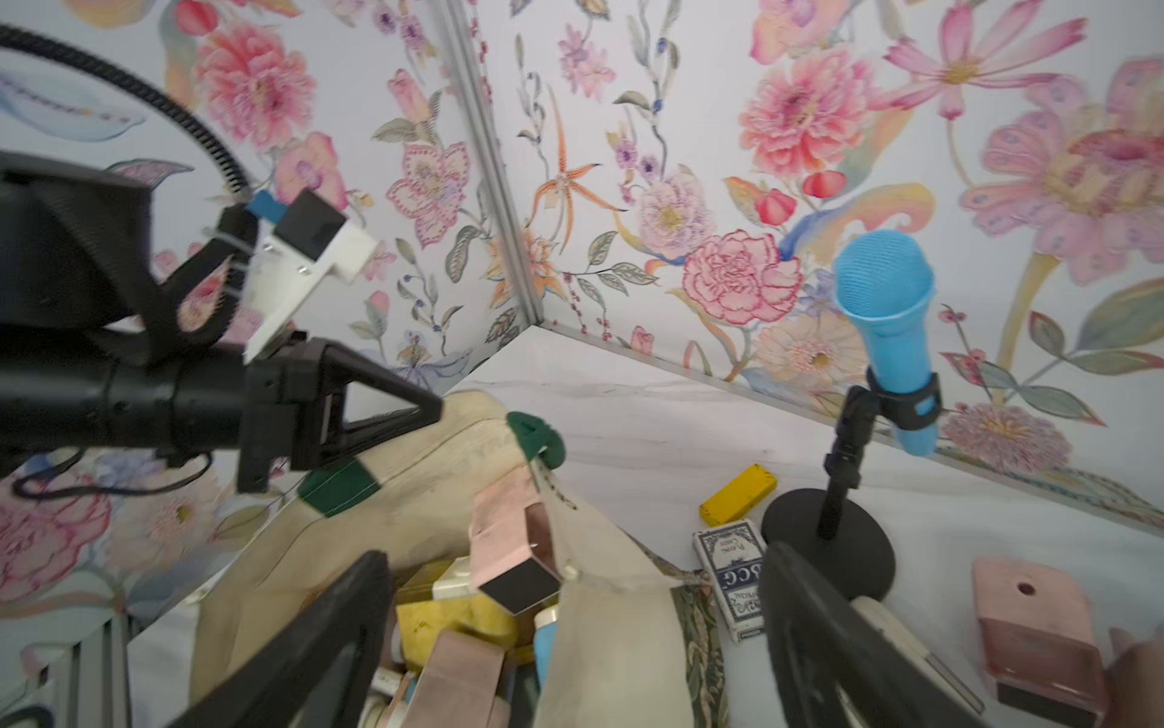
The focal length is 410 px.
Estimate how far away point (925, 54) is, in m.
0.33
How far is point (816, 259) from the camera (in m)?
0.46
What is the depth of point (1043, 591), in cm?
28.3
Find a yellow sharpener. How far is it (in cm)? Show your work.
Position in the image: (749, 489)
Opposite edges: (707, 523), (769, 473)
Size in the image = sqrt((769 - 707)^2 + (523 - 473)^2) = 80 px
Real size: about 9.3 cm
Depth = focal length * real size / size in the image = 410 * 9.3 / 80 = 47.7 cm
